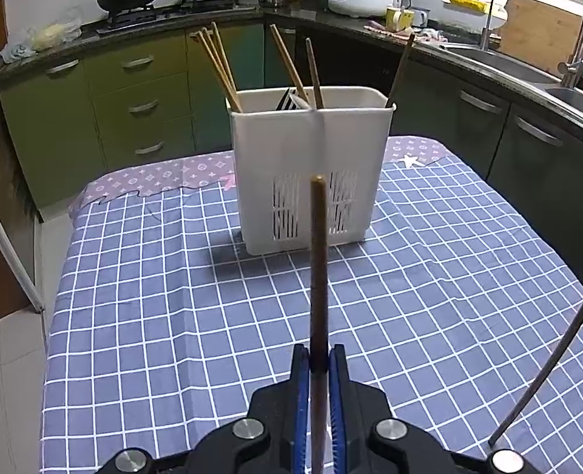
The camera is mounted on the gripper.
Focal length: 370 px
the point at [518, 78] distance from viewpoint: 0.887m
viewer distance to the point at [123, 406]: 0.258m
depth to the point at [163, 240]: 0.413m
